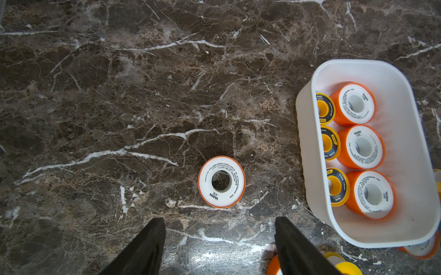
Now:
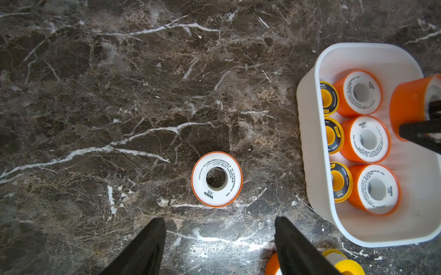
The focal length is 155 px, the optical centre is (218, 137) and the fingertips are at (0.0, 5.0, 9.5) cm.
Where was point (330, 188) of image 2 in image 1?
[327, 191]
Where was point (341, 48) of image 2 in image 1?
[336, 64]
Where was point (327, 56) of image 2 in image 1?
[323, 70]
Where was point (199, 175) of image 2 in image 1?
[205, 178]
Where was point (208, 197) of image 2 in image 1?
[213, 198]
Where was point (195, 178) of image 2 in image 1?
[201, 180]
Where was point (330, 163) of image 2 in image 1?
[328, 169]
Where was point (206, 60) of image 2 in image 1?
[212, 73]
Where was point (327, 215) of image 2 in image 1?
[325, 217]
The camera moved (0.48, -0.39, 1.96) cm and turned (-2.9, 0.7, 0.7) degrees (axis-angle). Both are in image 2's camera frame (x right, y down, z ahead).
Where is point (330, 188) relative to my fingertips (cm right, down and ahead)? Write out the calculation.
Same point in image 1: (327, 191)
Lens distortion: small
Without the rotation = (327, 191) rotated by (2.9, -0.7, -0.7) degrees = (323, 181)
Parallax in x = 323 − 330 = -7 px, too small to triangulate
Depth ≈ 18.4 cm
Right of the camera ≈ 13.3 cm
Down from the camera ≈ 5.7 cm
Offset = (right, down, depth) − fingertips = (13.3, 5.7, 18.4) − (0.0, 5.0, 9.5) = (13.3, 0.7, 8.9) cm
If I closed now, would that point be between the fingertips? no
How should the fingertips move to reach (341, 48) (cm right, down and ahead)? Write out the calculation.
Same point in image 1: (336, 64)
Lens distortion: small
Without the rotation = (336, 64) rotated by (2.9, -0.7, -0.7) degrees = (335, 53)
Parallax in x = 335 − 341 = -6 px, too small to triangulate
Depth ≈ 21.2 cm
Right of the camera ≈ 16.9 cm
Down from the camera ≈ -11.4 cm
Offset = (right, down, depth) − fingertips = (16.9, -11.4, 21.2) − (0.0, 5.0, 9.5) = (16.9, -16.4, 11.7) cm
If I closed now, would that point be between the fingertips? no
